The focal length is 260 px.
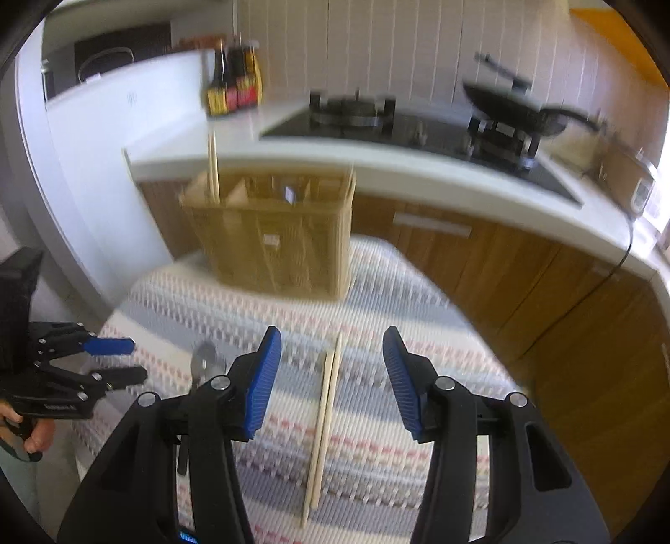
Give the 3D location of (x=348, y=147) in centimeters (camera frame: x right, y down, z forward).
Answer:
(2.5, -22.0, 41.3)

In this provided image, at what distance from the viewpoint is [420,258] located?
1.613ft

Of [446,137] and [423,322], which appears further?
[446,137]

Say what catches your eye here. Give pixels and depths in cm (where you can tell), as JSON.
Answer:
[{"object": "woven utensil basket", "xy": [277, 234], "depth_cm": 24.6}, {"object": "white counter", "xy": [377, 163], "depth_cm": 36.7}, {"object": "striped mat", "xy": [377, 440], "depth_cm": 21.3}, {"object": "black gas hob", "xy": [402, 126], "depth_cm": 53.1}, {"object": "wok", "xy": [511, 109], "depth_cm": 38.0}, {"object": "white wall panel", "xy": [96, 168]}]

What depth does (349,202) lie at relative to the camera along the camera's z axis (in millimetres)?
225

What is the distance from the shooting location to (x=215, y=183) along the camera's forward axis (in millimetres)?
281

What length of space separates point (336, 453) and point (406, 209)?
371mm

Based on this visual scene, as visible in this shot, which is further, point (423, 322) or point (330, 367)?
point (423, 322)

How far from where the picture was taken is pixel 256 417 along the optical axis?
0.07 m

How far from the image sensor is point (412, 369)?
0.09 m

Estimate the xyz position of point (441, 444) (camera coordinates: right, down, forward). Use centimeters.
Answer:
(2.9, 4.5, 5.3)

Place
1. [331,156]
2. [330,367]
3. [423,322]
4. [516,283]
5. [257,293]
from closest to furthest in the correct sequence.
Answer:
1. [330,367]
2. [423,322]
3. [257,293]
4. [331,156]
5. [516,283]

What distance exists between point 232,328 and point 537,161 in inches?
32.60

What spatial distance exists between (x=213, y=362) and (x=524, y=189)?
562 mm

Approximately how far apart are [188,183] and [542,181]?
770 millimetres

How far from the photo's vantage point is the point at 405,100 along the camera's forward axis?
733mm

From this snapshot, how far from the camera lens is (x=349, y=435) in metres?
0.22

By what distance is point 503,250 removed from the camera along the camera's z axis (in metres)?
0.43
